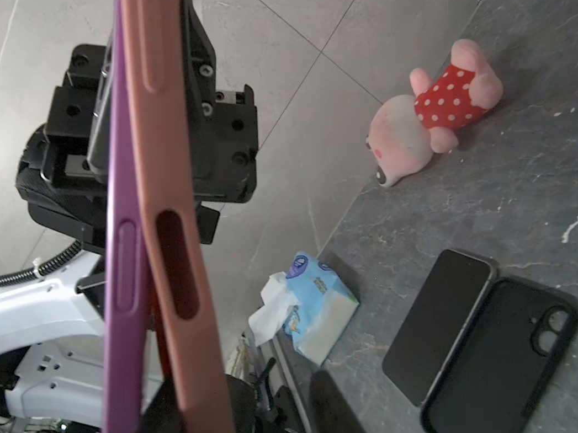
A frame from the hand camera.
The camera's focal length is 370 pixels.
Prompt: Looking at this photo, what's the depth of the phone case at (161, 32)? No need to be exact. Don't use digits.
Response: six centimetres

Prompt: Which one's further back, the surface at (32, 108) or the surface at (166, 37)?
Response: the surface at (32, 108)

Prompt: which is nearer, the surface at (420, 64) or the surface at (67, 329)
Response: the surface at (67, 329)

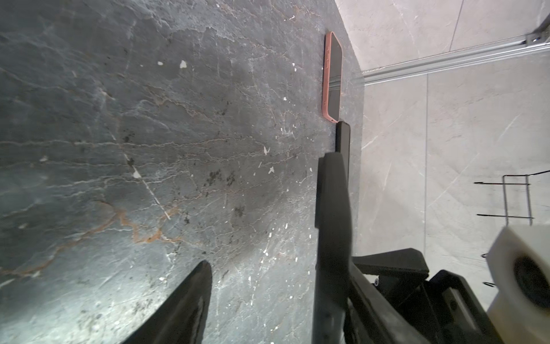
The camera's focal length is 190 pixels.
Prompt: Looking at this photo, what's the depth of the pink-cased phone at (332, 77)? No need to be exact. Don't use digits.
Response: thirty-six centimetres

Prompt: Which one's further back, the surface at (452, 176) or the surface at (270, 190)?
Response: the surface at (452, 176)

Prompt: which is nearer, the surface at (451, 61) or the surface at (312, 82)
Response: the surface at (312, 82)

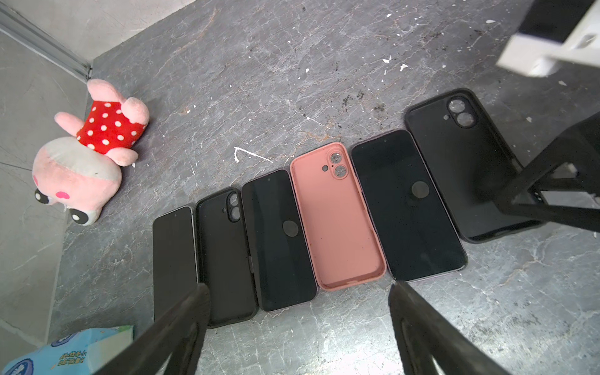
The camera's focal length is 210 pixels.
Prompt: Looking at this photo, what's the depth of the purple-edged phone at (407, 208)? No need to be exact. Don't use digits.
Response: twenty-three centimetres

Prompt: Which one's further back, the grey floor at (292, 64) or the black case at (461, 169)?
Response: the grey floor

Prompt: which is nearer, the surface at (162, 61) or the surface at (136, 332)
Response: the surface at (136, 332)

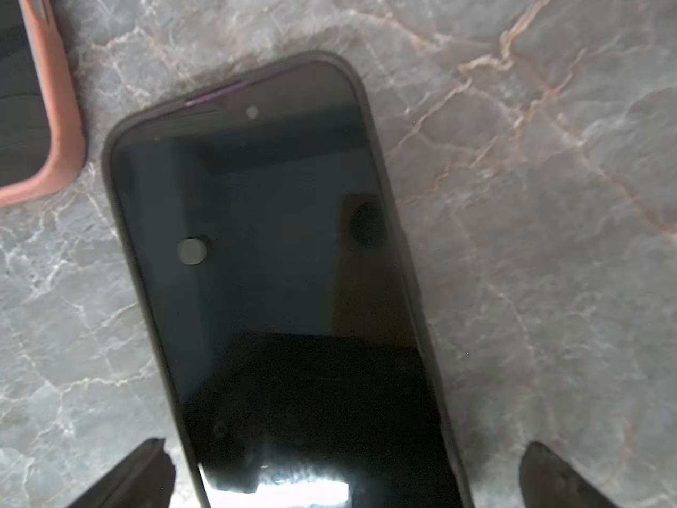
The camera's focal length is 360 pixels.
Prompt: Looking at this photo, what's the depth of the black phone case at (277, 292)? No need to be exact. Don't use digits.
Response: ten centimetres

